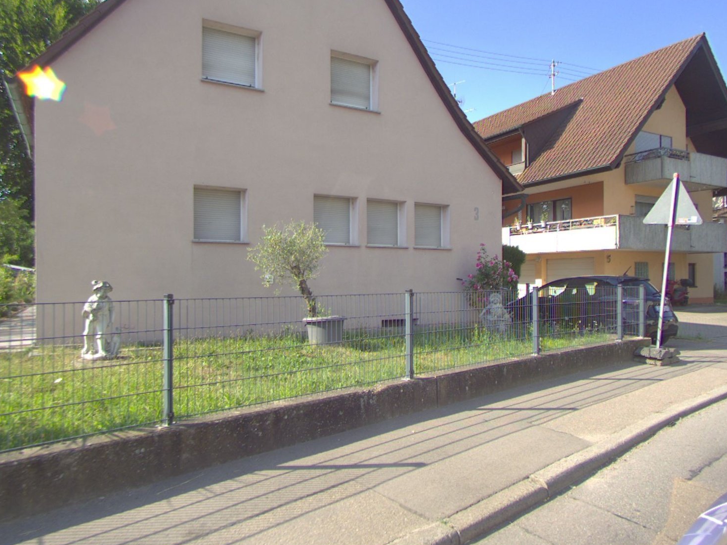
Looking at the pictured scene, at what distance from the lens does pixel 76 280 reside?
24.5 feet

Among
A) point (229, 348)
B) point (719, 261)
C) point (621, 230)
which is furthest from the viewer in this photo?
point (719, 261)

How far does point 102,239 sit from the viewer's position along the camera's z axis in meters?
7.66

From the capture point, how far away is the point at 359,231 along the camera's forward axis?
10.2 meters

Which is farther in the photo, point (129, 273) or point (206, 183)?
point (206, 183)

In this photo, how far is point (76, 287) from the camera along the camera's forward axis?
7436 mm

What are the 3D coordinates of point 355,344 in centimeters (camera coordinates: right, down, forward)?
(-14, 108, 762)

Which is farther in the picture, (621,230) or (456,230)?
(621,230)

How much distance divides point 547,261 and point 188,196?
746 inches

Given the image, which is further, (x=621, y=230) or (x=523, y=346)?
(x=621, y=230)

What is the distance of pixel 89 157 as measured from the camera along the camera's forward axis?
7.57 metres

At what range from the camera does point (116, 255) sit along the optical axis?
7.77 metres

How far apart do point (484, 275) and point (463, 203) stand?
5.58 ft

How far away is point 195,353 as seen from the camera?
6.71m

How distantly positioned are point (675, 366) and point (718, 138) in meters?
21.3

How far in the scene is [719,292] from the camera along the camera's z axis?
100.0ft

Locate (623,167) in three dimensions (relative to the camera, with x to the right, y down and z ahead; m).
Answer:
(10.71, -4.18, 21.28)

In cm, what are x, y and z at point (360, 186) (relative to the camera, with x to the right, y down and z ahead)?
(-8, -172, 1017)

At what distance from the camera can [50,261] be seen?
7.27 metres

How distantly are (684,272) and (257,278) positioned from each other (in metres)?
21.9

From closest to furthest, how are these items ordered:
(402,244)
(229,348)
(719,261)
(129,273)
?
(229,348)
(129,273)
(402,244)
(719,261)

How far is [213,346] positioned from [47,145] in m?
3.99

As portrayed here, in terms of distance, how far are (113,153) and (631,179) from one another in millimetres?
20431
